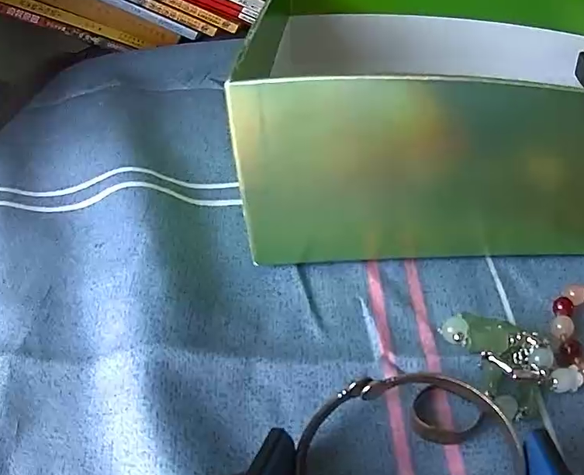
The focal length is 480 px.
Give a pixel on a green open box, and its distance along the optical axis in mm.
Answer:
(523,172), 142 mm

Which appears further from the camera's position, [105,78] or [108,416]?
[105,78]

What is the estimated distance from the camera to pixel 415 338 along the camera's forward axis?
147 millimetres

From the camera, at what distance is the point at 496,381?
126 millimetres

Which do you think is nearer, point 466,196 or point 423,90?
point 423,90

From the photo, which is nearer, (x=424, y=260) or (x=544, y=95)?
(x=544, y=95)

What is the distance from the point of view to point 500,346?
0.129 m

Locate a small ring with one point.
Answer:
(446, 422)

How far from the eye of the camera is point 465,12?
287mm

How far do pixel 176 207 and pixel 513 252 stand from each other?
0.140 m

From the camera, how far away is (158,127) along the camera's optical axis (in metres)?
0.271

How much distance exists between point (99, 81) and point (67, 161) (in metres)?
0.116

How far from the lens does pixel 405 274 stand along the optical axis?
16.8 centimetres

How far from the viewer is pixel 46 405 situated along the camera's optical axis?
0.462 ft

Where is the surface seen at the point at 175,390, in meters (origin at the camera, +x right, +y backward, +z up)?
(-0.037, -0.138, -0.044)

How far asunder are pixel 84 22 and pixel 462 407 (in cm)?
41.6

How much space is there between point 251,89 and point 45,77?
35.5 cm

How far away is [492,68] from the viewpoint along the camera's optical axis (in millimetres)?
292

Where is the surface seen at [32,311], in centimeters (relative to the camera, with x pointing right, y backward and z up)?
(-10.8, -17.4, -2.5)
